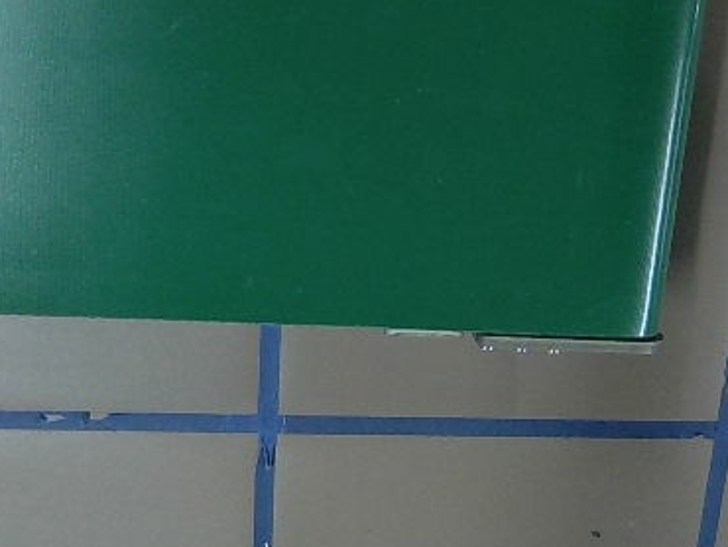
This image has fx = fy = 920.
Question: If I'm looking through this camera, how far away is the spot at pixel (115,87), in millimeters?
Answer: 348 millimeters.

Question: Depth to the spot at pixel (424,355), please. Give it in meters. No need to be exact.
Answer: 0.46 meters.

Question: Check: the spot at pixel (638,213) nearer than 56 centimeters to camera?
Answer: Yes.

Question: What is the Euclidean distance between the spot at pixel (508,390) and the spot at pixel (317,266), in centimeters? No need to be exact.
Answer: 15 centimeters.

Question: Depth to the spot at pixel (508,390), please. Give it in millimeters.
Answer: 464 millimeters.

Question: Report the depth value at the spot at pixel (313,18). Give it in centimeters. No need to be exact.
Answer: 35 centimeters.

